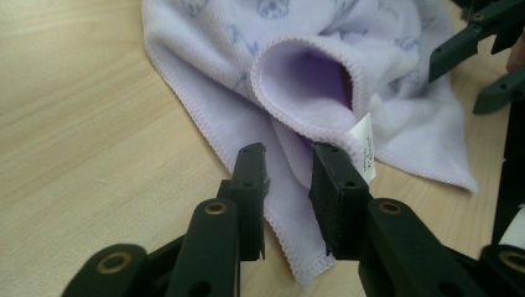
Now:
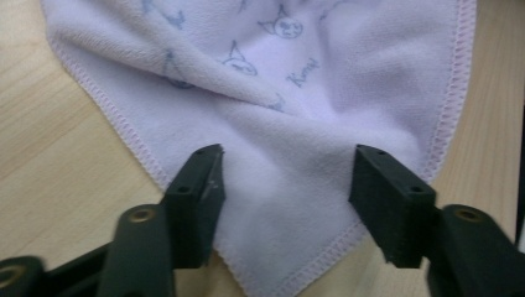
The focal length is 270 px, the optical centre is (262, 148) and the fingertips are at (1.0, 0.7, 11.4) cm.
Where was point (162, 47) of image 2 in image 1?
[240, 70]
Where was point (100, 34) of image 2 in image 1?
[193, 47]
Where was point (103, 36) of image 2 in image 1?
[194, 49]
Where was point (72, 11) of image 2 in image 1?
[171, 24]
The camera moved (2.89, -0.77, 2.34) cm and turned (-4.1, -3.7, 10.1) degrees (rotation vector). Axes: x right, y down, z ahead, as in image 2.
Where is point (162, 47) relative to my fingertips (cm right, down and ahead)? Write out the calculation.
Match in image 1: (240, 70)
Lens distortion: small
Corrected for the turn = (240, 70) rotated by (4.1, 3.7, -10.1) degrees = (242, 53)
Disparity in x = 242 - 162 = 80 px
Pixels from centre = 242 - 262 = -20 px
Depth = (focal length · move right - pixels from centre · move ahead) / disparity = (270 · 2.89 - (-20) · 2.34) / 80 = (780.3 - (-46.8)) / 80 = 827.1 / 80 = 10.3 cm
Right of the camera = (x - centre x) · depth / focal length = (162 - 262) · 10.3 / 270 = -3.8 cm
Down from the camera = (y - centre y) · depth / focal length = (47 - 148) · 10.3 / 270 = -3.9 cm
Offset = (right, down, depth) - fingertips = (-3.8, -3.9, 10.3) - (1.0, 0.7, 11.4) = (-4.8, -4.6, -1.1) cm
Would closing now pinch that exact spot? no
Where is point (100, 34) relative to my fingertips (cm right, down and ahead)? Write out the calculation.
Match in image 1: (193, 47)
Lens distortion: small
Corrected for the turn = (193, 47) rotated by (4.1, 3.7, -10.1) degrees = (191, 39)
Disparity in x = 191 - 100 = 91 px
Pixels from centre = 191 - 262 = -71 px
Depth = (focal length · move right - pixels from centre · move ahead) / disparity = (270 · 2.89 - (-71) · 2.34) / 91 = (780.3 - (-166.14)) / 91 = 946.44 / 91 = 10.4 cm
Right of the camera = (x - centre x) · depth / focal length = (100 - 262) · 10.4 / 270 = -6.2 cm
Down from the camera = (y - centre y) · depth / focal length = (34 - 148) · 10.4 / 270 = -4.4 cm
Offset = (right, down, depth) - fingertips = (-6.2, -4.4, 10.4) - (1.0, 0.7, 11.4) = (-7.2, -5.1, -1.0) cm
Would closing now pinch that exact spot? no
